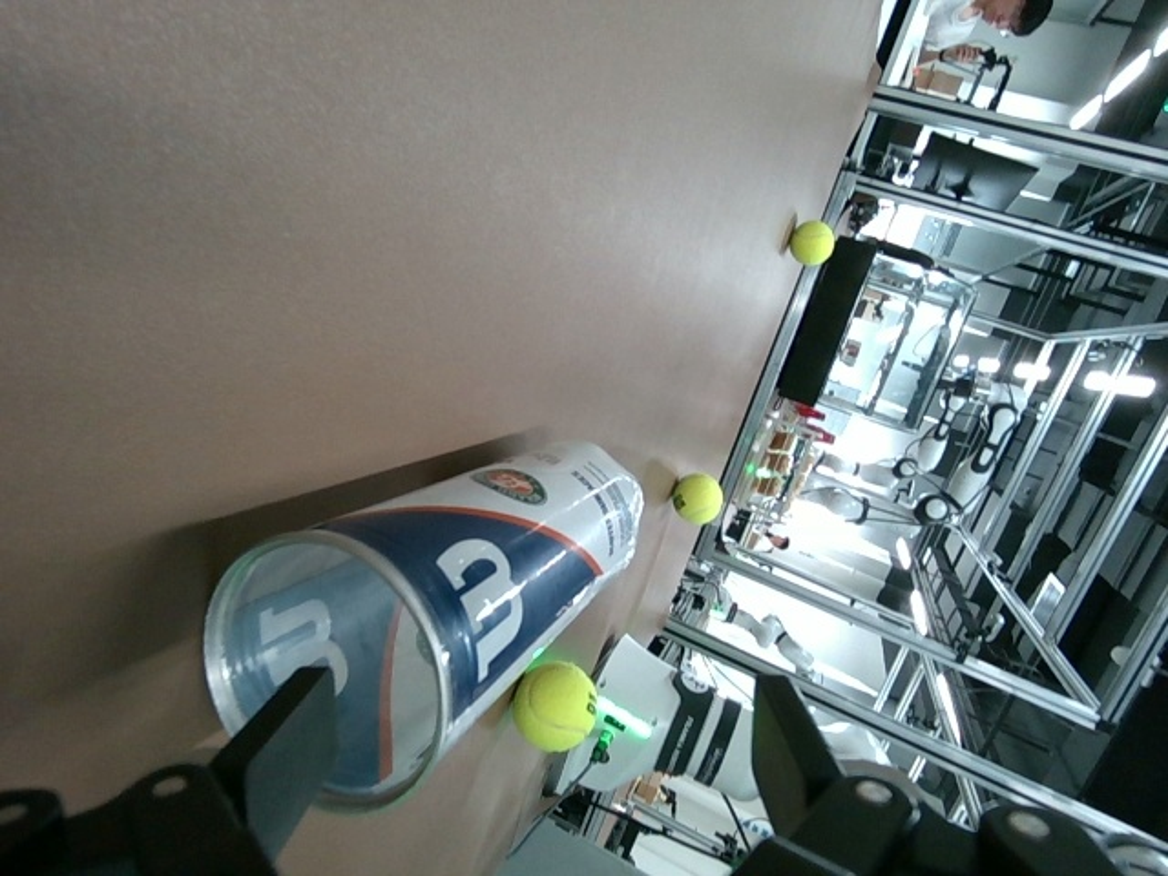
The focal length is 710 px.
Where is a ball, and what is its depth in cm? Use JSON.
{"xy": [553, 707], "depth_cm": 53.0}
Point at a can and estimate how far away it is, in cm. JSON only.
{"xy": [427, 594], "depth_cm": 18.9}
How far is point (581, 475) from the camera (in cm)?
29.6
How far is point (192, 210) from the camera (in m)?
0.14
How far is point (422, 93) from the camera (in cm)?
19.0
